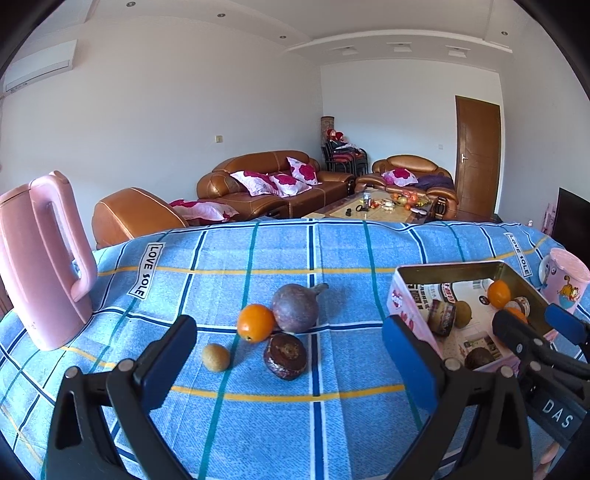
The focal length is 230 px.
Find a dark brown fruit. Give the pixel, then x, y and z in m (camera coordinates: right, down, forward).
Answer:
(285,356), at (-0.002, 0.083, 0.167)

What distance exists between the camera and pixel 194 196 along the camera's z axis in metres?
2.290

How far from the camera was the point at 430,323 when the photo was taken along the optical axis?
0.183 metres

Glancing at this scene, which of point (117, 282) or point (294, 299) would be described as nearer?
point (294, 299)

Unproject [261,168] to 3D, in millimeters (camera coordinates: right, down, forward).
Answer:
(-326, -1013, 2573)

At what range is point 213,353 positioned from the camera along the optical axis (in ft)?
0.568

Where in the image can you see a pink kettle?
[40, 259]

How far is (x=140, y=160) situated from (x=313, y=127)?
10.085 ft

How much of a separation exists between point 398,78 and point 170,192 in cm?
410.1

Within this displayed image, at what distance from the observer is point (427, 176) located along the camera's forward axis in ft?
9.034

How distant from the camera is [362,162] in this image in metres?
3.586

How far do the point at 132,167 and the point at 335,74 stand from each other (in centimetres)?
396.8

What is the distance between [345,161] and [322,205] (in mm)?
1423

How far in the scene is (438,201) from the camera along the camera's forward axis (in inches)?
96.70

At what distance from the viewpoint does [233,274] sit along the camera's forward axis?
27.5cm

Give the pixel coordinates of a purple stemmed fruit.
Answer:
[296, 307]

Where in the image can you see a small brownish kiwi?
(215, 357)

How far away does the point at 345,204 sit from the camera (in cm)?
179.0

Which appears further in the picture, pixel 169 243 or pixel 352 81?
pixel 352 81

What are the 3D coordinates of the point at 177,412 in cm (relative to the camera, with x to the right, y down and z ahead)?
(-9.0, 12.9, 13.2)
